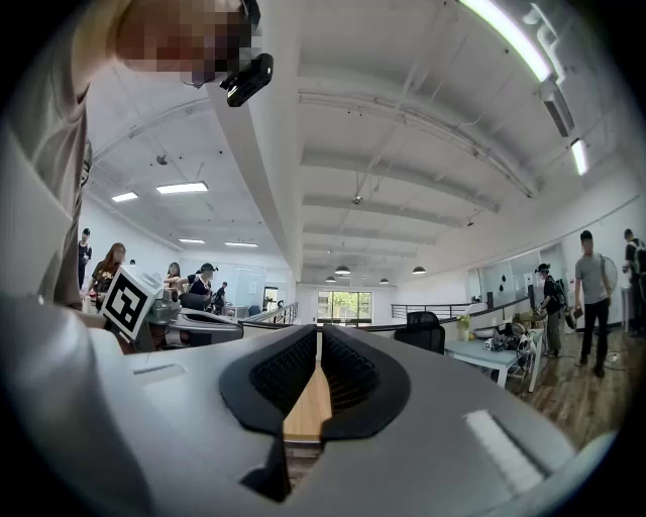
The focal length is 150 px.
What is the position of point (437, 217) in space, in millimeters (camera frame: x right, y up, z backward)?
(3894, 1206, -4360)

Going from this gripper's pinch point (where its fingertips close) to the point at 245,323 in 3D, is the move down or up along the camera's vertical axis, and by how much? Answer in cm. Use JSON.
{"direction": "down", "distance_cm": 56.2}

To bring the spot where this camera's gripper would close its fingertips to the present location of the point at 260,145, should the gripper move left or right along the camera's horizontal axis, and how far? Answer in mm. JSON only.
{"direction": "left", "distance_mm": 425}

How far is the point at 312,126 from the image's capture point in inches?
78.67

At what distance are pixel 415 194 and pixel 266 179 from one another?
3799 millimetres

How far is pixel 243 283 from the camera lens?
5530 millimetres

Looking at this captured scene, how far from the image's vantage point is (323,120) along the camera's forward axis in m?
1.89

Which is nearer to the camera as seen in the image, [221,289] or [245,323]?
[245,323]

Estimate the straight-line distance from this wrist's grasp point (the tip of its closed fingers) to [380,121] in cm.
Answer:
279.8

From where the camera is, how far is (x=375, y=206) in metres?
4.16

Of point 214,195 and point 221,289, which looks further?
point 221,289

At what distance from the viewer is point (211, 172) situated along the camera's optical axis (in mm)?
2805

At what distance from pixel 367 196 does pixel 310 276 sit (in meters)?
3.96

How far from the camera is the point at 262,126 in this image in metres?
0.85

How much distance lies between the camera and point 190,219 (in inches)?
189.38

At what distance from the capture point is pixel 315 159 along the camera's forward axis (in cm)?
255.8

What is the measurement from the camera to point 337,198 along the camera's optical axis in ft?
13.07

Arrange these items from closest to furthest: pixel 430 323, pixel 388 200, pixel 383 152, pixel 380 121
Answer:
pixel 430 323, pixel 380 121, pixel 383 152, pixel 388 200

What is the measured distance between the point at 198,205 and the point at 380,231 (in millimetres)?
6455

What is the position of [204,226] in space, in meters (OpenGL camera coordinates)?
(-4.627, 1.047, -5.081)

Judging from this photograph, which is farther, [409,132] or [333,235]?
[333,235]

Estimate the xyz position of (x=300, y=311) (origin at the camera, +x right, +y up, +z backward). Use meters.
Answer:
(-0.876, -2.335, -5.850)

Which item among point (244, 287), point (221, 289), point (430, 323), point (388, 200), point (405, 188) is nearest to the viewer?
point (430, 323)

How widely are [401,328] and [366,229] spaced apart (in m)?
4.70

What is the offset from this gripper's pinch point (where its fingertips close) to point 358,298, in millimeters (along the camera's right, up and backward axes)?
(1556, -1852, -6086)

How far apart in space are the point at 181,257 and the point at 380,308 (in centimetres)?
896.7

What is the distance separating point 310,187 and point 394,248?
4.80m
